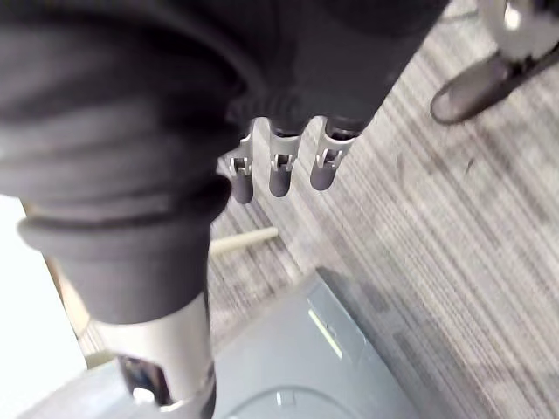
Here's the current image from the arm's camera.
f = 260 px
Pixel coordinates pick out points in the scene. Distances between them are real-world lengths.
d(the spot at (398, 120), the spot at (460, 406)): 558mm.
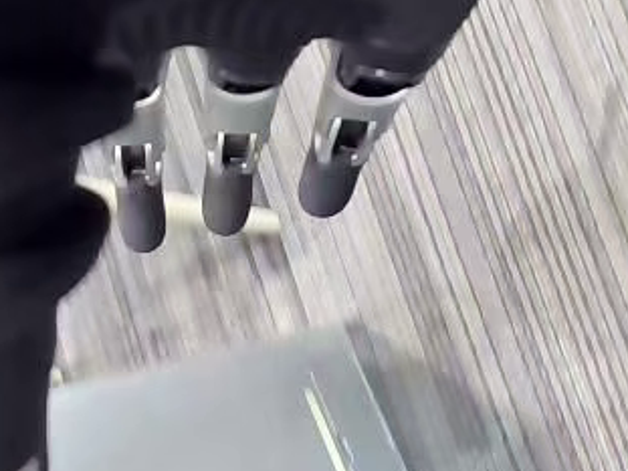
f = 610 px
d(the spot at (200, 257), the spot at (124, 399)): 356mm.
